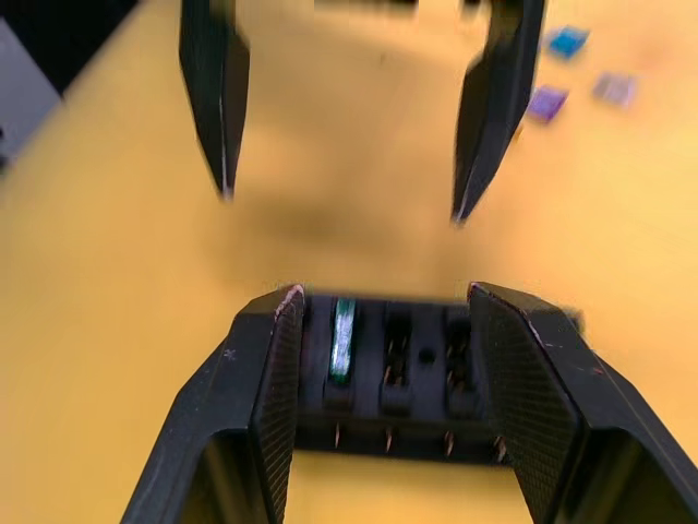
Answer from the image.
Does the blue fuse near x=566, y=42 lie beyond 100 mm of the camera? Yes.
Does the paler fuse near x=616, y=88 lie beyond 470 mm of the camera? No.
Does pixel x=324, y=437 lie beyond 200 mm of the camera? No.
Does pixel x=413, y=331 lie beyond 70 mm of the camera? Yes.
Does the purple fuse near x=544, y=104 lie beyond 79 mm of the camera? Yes.
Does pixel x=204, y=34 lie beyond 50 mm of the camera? Yes.
